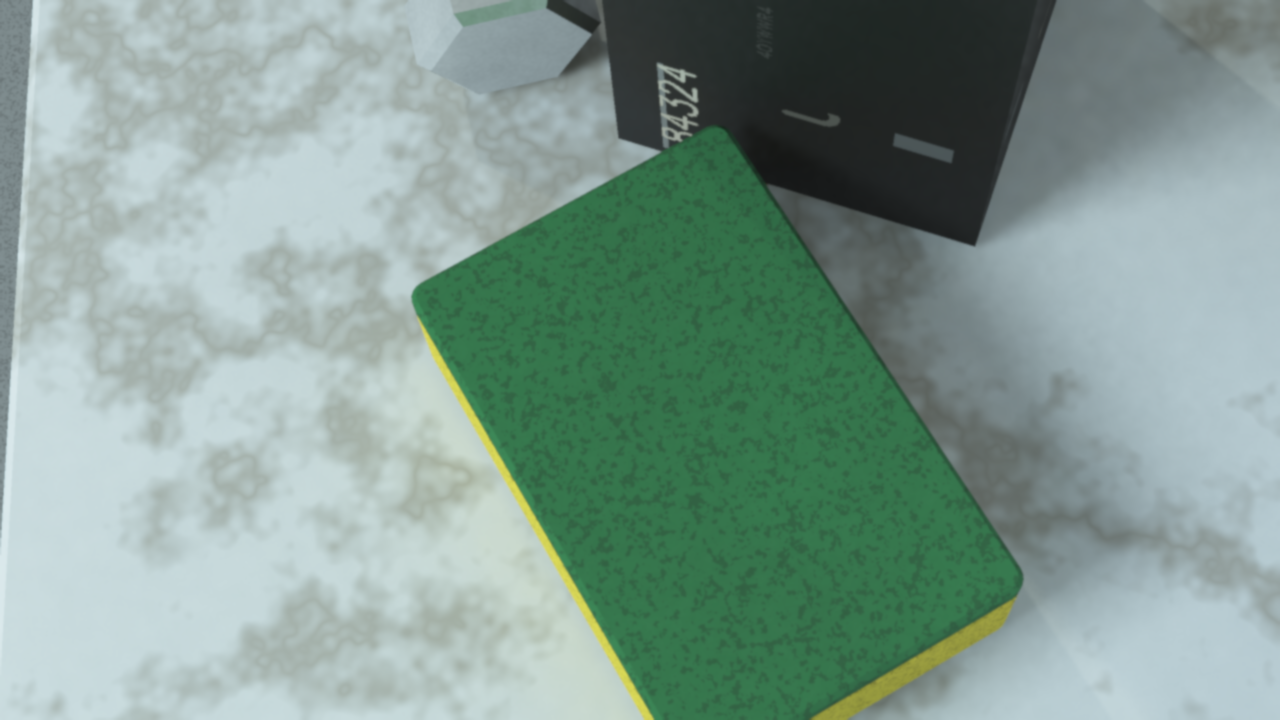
From the lens, the sponge at 715,448 is about 37.7 cm away.
The point at 622,22 lies at roughly 38.4 cm from the camera.
In camera coordinates, the point at 611,394 has a depth of 38.2 cm.
distance from the sponge at 715,448 to the point at 856,97 is roughly 6.5 cm
The camera sees the point at 1181,575 at a depth of 39.6 cm.
The point at 856,97 lies at roughly 37.9 cm from the camera.
Relative to the camera, the point at 470,227 sits at a depth of 42.5 cm.
As far as I can tell, the point at 793,25 is 36.4 cm from the camera.
